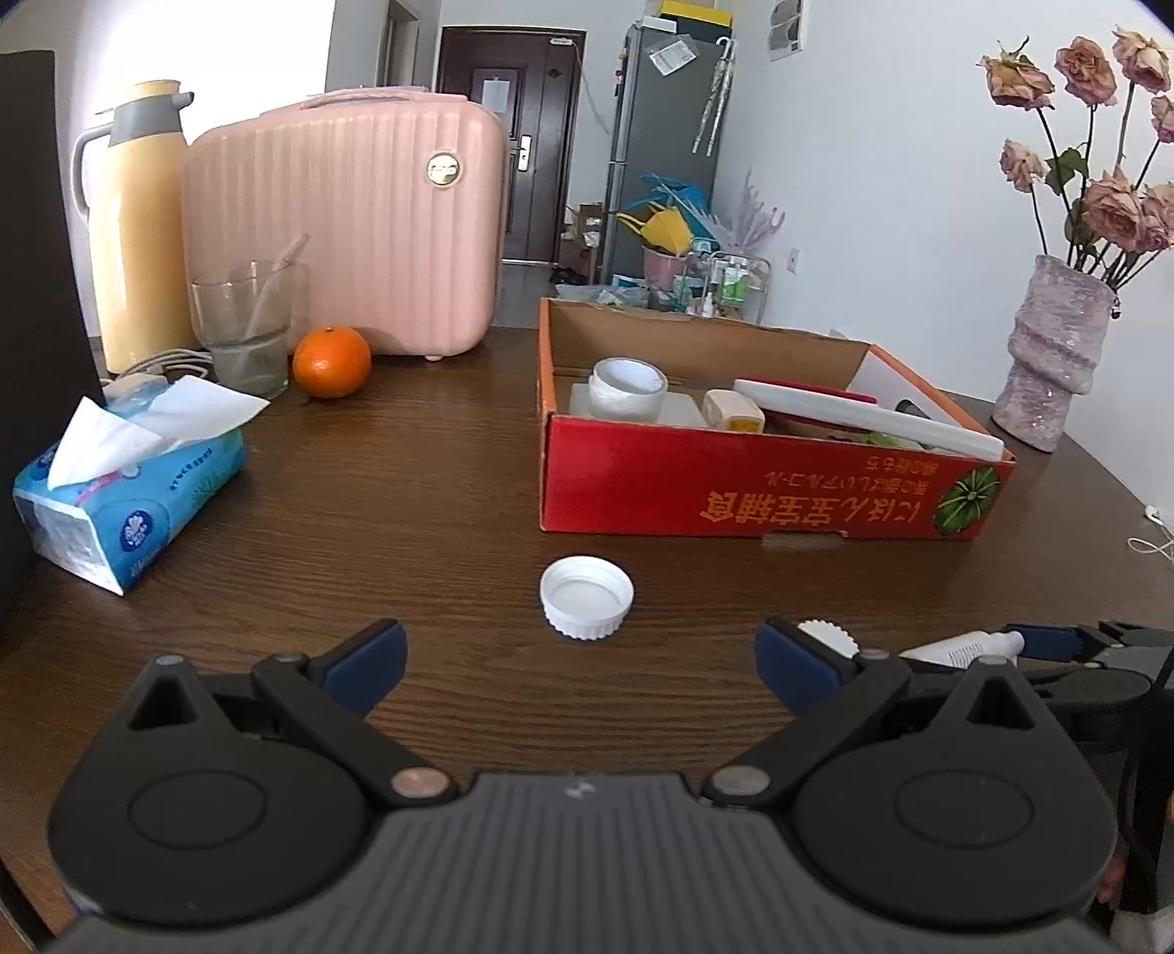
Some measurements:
From where the picture was taken, the tissue pack at pixel (125, 489) is about 212 mm away.
The bottle at pixel (962, 648) has a depth from the camera of 214 mm.
The breadth of the white cap at pixel (588, 596) is about 43 mm.
The red cardboard box at pixel (771, 492) sits 297 mm from the camera.
